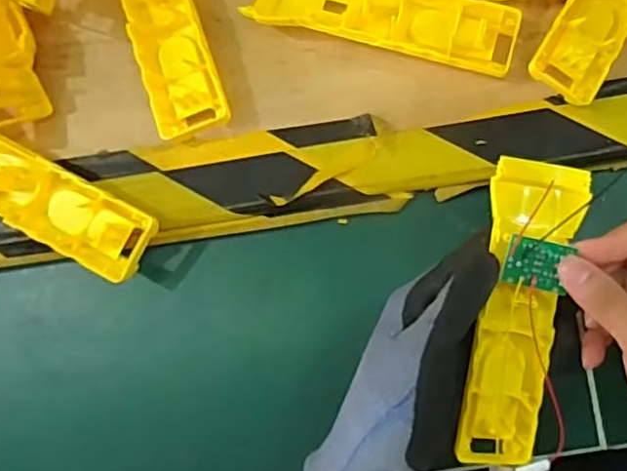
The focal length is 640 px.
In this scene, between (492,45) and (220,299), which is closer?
(492,45)

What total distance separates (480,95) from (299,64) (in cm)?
11.4

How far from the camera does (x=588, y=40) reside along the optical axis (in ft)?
1.15

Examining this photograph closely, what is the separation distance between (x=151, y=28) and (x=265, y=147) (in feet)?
0.34

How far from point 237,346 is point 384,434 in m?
0.13

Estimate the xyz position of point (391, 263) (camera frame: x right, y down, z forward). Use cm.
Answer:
(4.9, 1.7, 39.1)

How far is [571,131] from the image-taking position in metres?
0.36

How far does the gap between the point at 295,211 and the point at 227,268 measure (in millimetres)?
56

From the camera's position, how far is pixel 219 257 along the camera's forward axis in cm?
41.4

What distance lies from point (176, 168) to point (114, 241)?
55 mm

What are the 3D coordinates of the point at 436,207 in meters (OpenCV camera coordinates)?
(0.075, -0.017, 0.381)

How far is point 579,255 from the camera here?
0.30 m

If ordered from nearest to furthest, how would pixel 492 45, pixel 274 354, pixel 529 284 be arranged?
pixel 529 284 < pixel 492 45 < pixel 274 354

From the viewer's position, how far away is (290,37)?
1.334 ft

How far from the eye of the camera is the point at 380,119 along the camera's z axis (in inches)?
14.96

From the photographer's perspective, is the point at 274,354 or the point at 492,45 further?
the point at 274,354

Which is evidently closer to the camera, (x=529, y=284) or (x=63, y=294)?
(x=529, y=284)

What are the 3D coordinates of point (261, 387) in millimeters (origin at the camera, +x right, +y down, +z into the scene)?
(-27, 90, 400)

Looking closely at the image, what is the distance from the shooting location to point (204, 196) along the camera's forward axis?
40.0 cm

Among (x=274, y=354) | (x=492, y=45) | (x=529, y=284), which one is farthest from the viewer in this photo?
(x=274, y=354)

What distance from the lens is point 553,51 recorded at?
0.35m

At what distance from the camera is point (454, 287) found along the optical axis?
306 millimetres

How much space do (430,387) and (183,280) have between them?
0.601 feet
